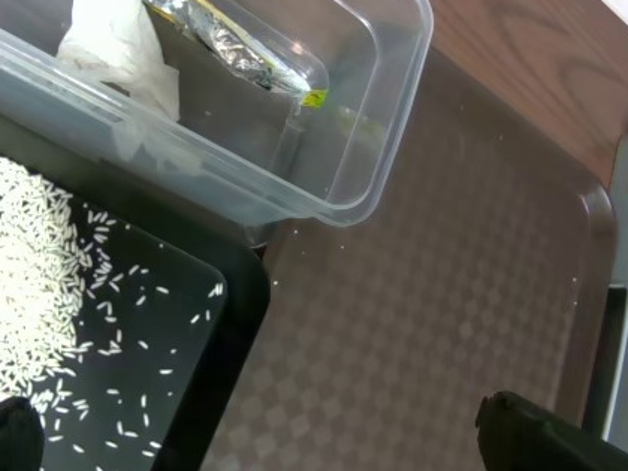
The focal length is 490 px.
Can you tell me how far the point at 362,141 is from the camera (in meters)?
0.24

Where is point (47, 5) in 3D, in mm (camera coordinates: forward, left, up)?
(251, 145, 126)

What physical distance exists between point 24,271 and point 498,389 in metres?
0.34

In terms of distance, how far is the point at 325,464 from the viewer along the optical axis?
30.6cm

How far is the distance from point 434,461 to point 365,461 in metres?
0.06

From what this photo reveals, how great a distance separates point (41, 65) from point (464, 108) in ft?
1.06

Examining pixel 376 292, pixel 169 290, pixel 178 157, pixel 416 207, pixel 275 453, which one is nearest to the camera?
pixel 178 157

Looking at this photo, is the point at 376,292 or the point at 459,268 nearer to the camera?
the point at 376,292

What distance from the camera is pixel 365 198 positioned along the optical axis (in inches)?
8.50

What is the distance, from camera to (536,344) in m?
0.41

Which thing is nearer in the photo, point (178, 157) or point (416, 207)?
point (178, 157)

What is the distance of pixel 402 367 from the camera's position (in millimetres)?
345

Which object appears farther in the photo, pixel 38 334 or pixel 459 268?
pixel 459 268

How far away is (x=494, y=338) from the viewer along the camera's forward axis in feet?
1.29

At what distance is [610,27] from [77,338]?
568mm

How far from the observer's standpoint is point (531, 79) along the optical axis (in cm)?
45.4

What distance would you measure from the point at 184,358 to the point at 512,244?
0.28m

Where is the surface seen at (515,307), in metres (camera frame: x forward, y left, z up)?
(0.407, -0.159, -0.058)

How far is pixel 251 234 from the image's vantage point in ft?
0.95

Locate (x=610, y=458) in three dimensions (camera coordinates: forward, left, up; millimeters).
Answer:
(71, -40, -31)

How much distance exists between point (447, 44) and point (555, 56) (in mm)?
133

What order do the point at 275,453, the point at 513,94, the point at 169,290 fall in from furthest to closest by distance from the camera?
the point at 513,94
the point at 275,453
the point at 169,290

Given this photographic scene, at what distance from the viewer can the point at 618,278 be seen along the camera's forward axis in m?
0.45
